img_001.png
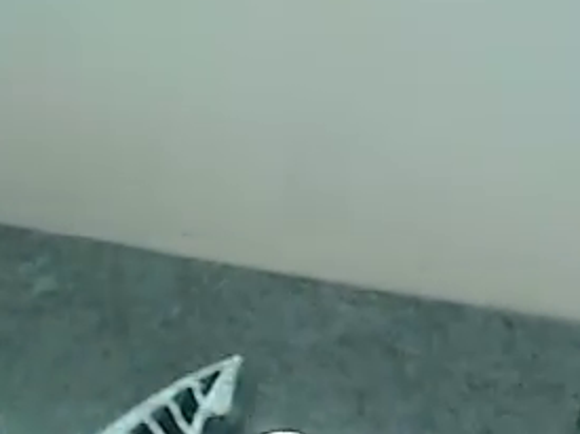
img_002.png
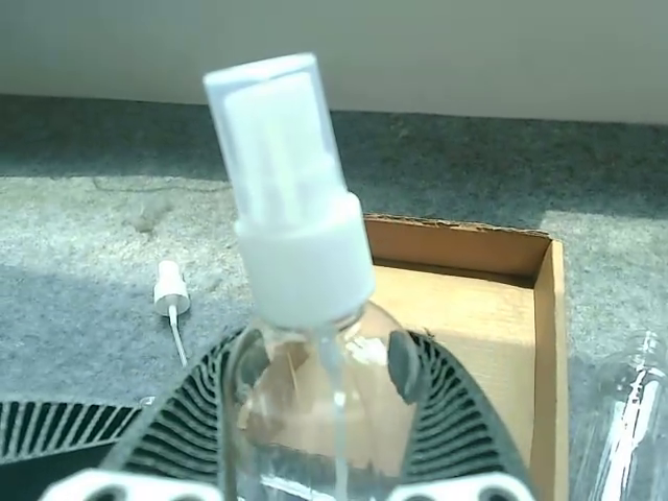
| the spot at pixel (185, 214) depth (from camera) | 39.7 cm |
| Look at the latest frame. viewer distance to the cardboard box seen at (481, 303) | 30.5 cm |
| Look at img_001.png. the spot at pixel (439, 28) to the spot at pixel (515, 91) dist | 4.1 cm |
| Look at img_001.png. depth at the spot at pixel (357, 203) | 41.5 cm |
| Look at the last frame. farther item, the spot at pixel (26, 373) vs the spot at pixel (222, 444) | The spot at pixel (26, 373) |
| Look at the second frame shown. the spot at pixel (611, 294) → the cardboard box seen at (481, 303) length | 8.1 cm |
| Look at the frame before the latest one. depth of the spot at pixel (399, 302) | 44.2 cm |
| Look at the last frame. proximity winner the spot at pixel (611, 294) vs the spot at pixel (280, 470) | The spot at pixel (280, 470) |
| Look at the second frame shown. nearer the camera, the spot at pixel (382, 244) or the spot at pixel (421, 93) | The spot at pixel (382, 244) |
